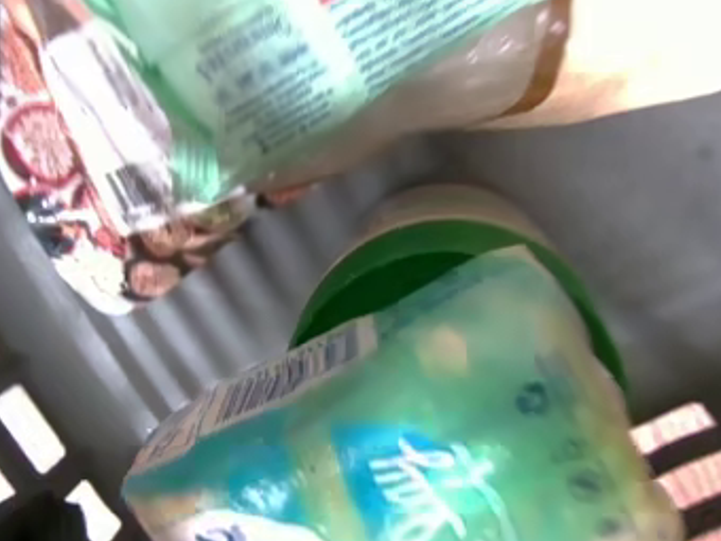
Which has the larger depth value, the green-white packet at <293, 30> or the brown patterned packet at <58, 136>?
The brown patterned packet
